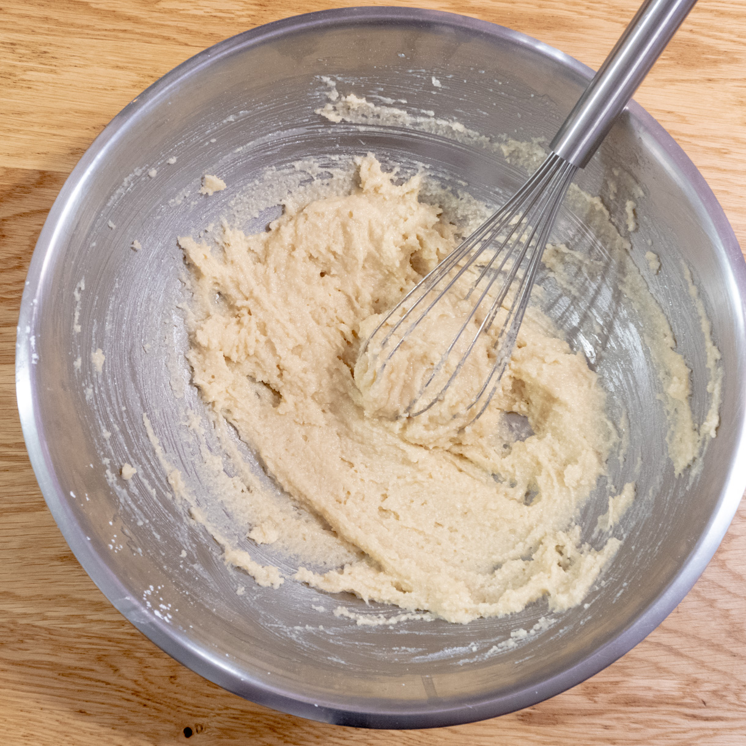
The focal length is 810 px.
The scene depth at the whisk wire loop at (504, 265) is 32.4 cm.
